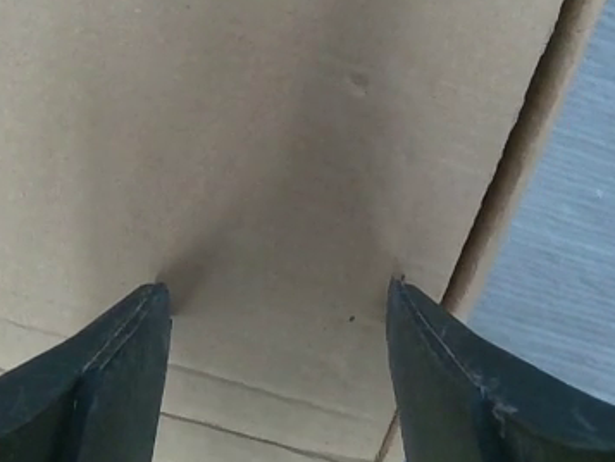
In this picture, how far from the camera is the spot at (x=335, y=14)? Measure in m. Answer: Maybe 0.145 m.
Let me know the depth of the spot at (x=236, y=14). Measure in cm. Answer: The spot at (x=236, y=14) sits about 14.4 cm away.
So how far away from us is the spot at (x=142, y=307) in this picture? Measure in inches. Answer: The camera is 5.0 in from the spot at (x=142, y=307).
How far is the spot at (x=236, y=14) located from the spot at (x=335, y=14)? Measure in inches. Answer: They're about 0.8 in apart.
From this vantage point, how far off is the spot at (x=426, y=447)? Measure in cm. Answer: It's 11.1 cm away.
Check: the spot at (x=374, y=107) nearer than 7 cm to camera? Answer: No
